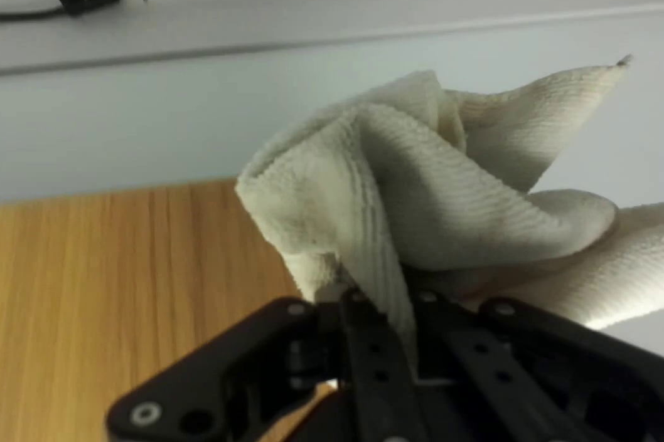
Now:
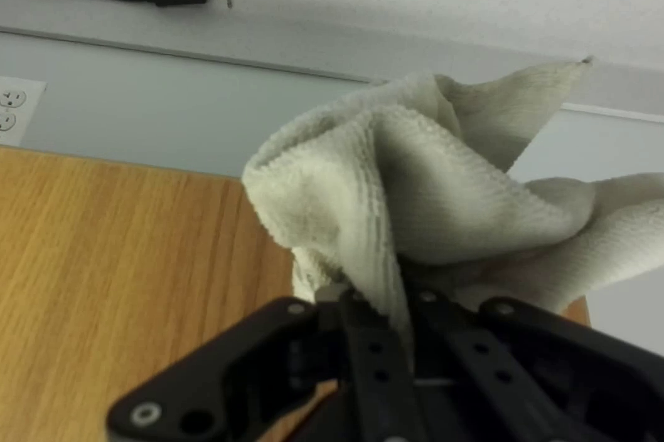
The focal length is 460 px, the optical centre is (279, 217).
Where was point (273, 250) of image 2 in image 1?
[211, 254]
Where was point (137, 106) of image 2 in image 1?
[78, 125]
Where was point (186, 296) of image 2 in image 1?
[135, 317]
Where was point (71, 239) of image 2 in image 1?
[9, 290]
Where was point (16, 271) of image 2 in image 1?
out of view
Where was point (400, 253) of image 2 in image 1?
moved
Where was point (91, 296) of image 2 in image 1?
[41, 341]
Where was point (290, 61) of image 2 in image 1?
[220, 43]
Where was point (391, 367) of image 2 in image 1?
on the gripper
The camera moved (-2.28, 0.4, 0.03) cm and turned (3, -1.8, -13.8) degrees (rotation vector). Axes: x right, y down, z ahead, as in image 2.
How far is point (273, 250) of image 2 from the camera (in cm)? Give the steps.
In image 1: (211, 254)
Lens distortion: small
Without the rotation = (211, 254) rotated by (-3, 1.8, 13.8) degrees = (216, 262)
Parallax in x = 216 - 273 = -57 px
Pixels from centre = 216 - 279 = -63 px
Depth = (focal length · move right - pixels from centre · move ahead) / parallax = (460 · (-2.28) - (-63) · 0.03) / (-57) = (-1048.8 - (-1.89)) / (-57) = -1046.91 / (-57) = 18.4 cm
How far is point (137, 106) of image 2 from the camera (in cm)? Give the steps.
In image 1: (78, 125)
Lens distortion: small
Without the rotation = (78, 125) rotated by (-3, 1.8, 13.8) degrees = (121, 108)
Parallax in x = 121 - 137 = -16 px
Pixels from centre = 121 - 279 = -158 px
Depth = (focal length · move right - pixels from centre · move ahead) / parallax = (460 · (-2.28) - (-158) · 0.03) / (-16) = (-1048.8 - (-4.74)) / (-16) = -1044.06 / (-16) = 65.3 cm
